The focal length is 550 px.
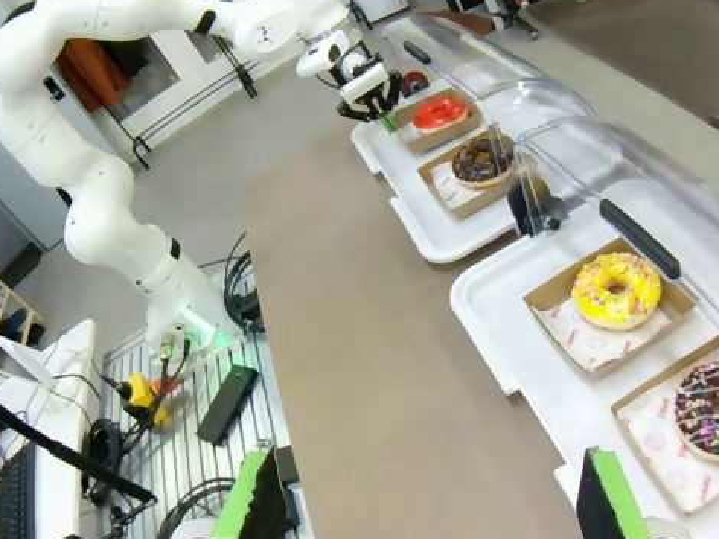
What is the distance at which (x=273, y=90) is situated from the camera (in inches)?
155.47

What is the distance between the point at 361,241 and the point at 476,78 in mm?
309

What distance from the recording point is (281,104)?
3690 millimetres

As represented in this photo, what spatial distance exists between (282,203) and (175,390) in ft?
1.377

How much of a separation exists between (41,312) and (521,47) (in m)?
3.441

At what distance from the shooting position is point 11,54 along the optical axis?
65.9 cm

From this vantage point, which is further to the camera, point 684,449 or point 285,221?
point 285,221

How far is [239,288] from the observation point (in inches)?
44.20

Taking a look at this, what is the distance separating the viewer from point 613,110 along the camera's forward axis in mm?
2183

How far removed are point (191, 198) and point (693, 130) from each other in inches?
109.43

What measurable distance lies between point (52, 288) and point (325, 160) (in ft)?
10.572

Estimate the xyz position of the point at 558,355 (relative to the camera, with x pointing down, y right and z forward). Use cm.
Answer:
(9.0, 21.0, 55.4)

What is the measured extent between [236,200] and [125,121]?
6.319ft

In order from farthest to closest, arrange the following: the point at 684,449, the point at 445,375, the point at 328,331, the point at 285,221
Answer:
the point at 285,221, the point at 328,331, the point at 445,375, the point at 684,449

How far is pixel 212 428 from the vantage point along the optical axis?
0.907 meters

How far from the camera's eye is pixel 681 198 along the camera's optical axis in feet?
1.531

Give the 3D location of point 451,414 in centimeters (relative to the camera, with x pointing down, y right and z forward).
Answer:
(15.7, 9.9, 57.7)

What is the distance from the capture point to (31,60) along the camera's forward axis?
26.95 inches

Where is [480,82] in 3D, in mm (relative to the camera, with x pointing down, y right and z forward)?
(-227, 142, 632)

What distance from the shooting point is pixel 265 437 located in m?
0.867

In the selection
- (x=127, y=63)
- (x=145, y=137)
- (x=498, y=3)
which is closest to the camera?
(x=498, y=3)

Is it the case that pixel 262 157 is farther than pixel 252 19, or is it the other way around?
pixel 262 157

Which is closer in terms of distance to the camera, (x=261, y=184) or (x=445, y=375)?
(x=445, y=375)
